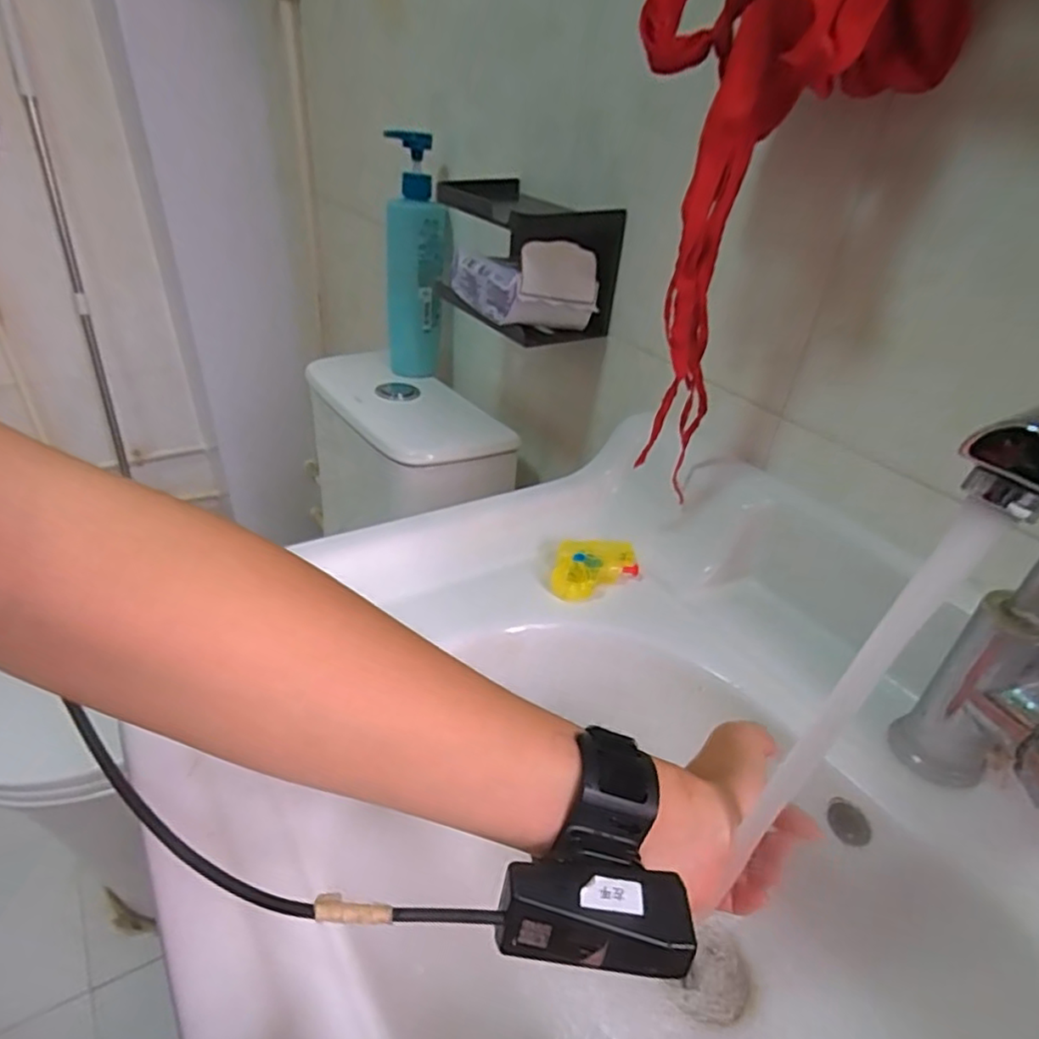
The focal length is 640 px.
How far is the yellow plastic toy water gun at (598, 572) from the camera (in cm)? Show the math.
Edges: (550, 571), (639, 571)
Physical span: about 7.2 cm
Span in the image = 639 - 550 = 89 px
Depth = focal length * physical span / span in the image = 640 * 7.2 / 89 = 51.8 cm
